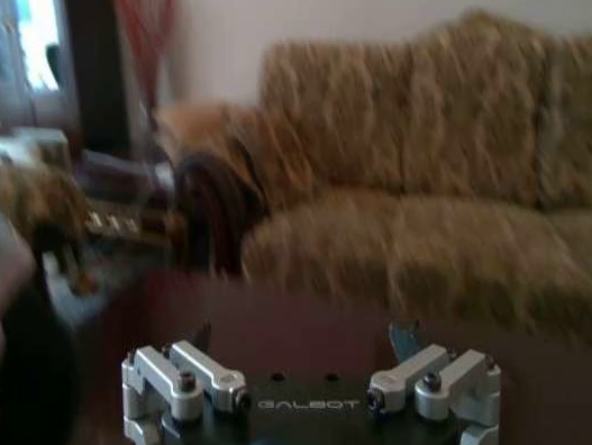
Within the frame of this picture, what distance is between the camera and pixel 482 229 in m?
1.308

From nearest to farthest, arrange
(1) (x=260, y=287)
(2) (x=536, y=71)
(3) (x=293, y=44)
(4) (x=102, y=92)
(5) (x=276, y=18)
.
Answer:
(1) (x=260, y=287), (2) (x=536, y=71), (3) (x=293, y=44), (5) (x=276, y=18), (4) (x=102, y=92)

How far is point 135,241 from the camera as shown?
64.63 inches

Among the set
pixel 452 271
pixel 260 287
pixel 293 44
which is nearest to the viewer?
pixel 260 287

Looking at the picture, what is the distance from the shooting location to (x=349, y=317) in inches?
32.34

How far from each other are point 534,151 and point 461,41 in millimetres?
461

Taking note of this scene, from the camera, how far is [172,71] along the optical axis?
237.1 centimetres

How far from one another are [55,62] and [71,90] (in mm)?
191

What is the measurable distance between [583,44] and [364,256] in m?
1.106

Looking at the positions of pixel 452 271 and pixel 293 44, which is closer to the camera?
pixel 452 271

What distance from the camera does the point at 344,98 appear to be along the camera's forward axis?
5.733 feet

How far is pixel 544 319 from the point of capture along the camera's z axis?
1.055 m

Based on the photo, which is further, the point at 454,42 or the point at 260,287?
the point at 454,42

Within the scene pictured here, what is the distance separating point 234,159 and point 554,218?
4.116 ft

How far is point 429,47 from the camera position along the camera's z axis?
1.661 m

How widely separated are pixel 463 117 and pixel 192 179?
1164 millimetres

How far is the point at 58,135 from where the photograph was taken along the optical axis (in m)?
2.053

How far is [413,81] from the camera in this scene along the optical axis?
5.519ft

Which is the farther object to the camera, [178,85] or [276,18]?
[178,85]

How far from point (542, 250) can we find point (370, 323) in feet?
2.390

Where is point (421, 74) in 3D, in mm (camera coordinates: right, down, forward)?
(564, -501, 1668)

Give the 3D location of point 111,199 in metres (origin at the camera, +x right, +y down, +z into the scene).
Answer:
(-0.868, -0.081, 1.668)

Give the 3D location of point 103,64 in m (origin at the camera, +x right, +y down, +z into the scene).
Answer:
(-1.273, -0.783, 2.327)
